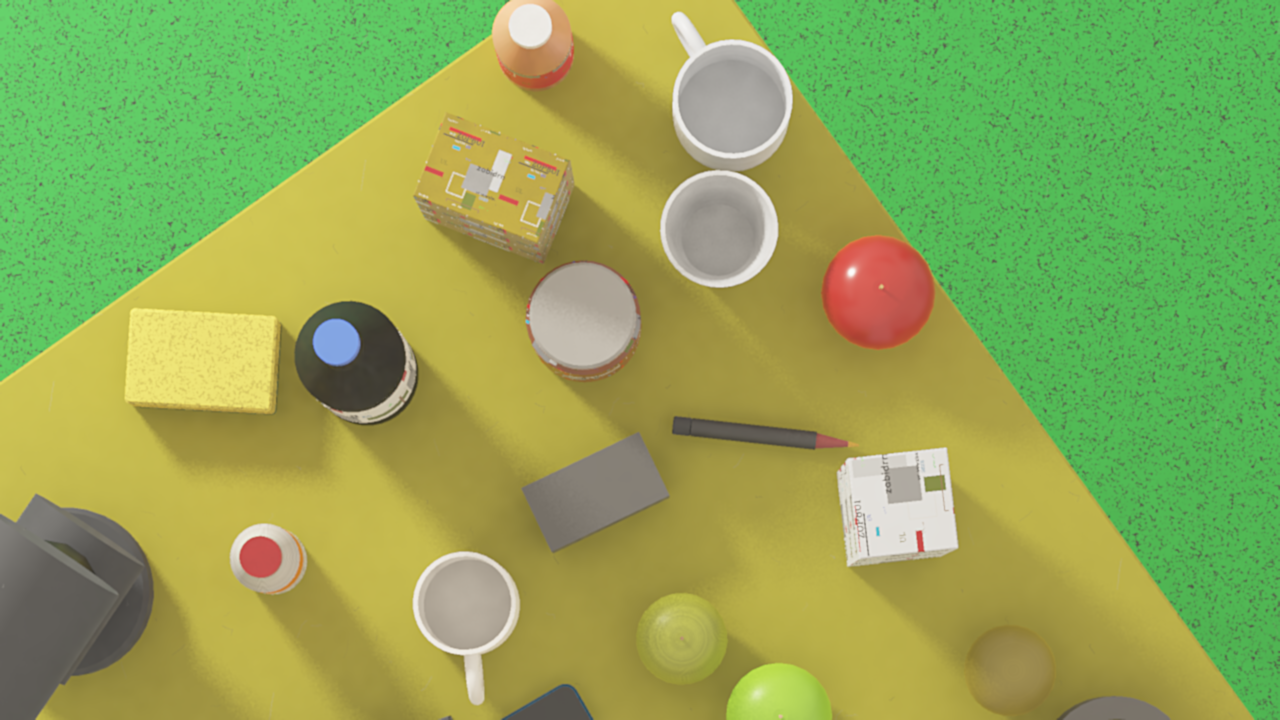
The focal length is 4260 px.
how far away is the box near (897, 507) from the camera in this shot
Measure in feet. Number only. 10
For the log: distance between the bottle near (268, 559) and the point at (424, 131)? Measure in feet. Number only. 1
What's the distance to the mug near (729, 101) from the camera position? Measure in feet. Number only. 10
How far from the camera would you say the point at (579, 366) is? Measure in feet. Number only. 10
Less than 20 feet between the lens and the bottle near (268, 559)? Yes.
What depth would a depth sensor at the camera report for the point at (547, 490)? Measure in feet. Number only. 10
